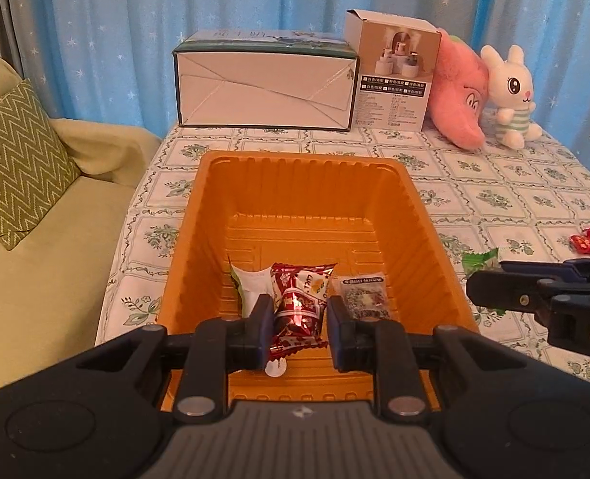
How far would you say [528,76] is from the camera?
0.502 meters

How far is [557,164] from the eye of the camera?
54.4 cm

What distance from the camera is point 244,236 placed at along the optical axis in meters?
0.367

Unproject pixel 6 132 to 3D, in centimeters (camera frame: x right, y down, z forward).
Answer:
(-79.4, -27.5, 71.6)

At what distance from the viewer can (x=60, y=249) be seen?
2.519ft

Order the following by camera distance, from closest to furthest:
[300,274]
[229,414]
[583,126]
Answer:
1. [229,414]
2. [300,274]
3. [583,126]

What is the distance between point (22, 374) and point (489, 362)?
782 mm

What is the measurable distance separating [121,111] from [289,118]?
76.1cm

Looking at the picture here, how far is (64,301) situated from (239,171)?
587 millimetres

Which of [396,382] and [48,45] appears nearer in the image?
[396,382]

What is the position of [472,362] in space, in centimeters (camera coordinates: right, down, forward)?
(4.1, 2.9, 7.4)

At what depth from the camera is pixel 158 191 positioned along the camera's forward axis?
15.95 inches

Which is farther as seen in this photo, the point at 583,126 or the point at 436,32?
the point at 583,126

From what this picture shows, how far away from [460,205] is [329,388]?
298mm

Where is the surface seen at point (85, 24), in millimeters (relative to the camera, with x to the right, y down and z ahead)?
(-641, -637, 808)

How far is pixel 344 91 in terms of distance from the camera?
50.6cm

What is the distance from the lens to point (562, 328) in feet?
0.340

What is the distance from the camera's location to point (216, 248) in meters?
0.324

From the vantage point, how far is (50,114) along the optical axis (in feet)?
3.263

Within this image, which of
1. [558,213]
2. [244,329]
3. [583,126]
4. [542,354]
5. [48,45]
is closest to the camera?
[244,329]

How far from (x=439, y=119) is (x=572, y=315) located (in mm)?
528

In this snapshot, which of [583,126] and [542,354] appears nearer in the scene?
[542,354]

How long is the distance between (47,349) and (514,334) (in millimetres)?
787
